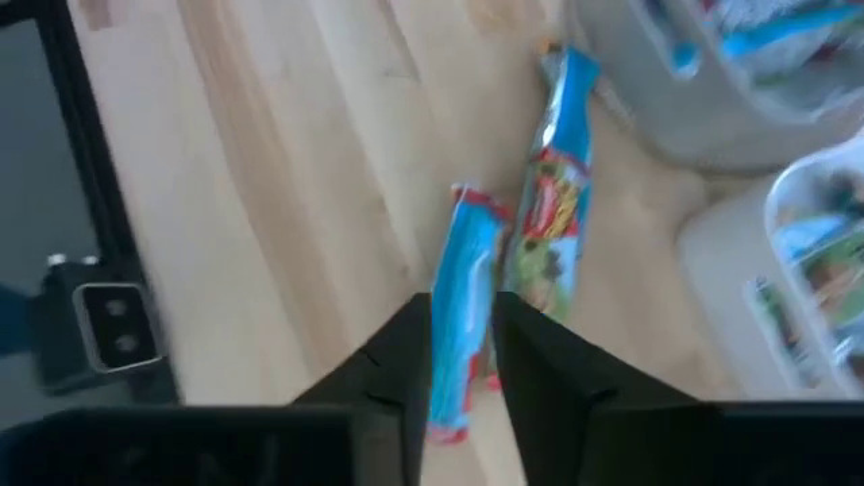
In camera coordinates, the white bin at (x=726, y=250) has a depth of 0.206 m.
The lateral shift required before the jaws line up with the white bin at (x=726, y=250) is 0.129 m right.
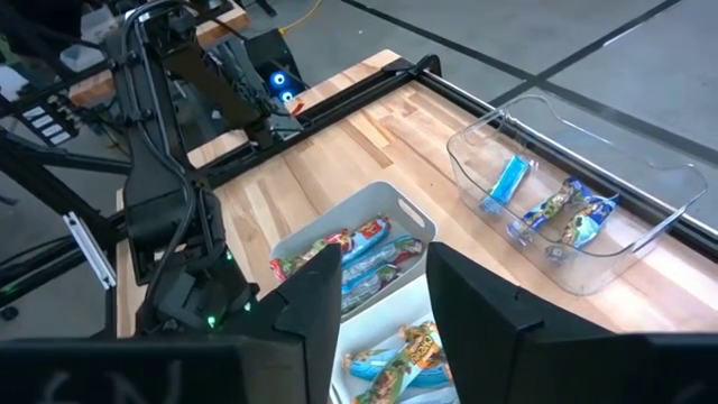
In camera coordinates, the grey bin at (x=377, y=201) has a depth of 0.540 m.
